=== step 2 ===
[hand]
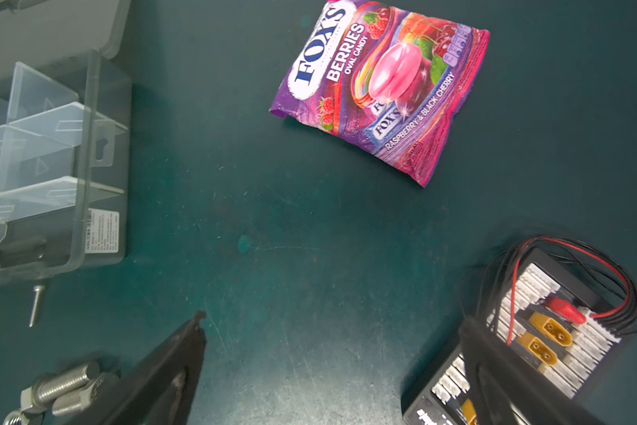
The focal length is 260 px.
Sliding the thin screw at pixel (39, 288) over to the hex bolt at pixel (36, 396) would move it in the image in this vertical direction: down.
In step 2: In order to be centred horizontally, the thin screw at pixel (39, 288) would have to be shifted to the right.
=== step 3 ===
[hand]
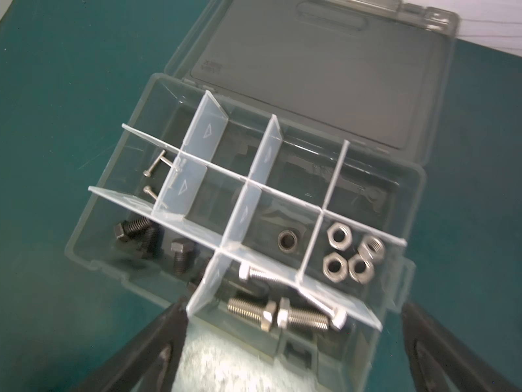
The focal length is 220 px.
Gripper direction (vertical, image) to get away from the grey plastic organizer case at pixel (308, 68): down.
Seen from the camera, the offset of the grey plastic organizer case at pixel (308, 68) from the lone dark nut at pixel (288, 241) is 2 cm to the right, 20 cm up and 3 cm forward.
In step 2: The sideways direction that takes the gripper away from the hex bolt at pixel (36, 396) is right.
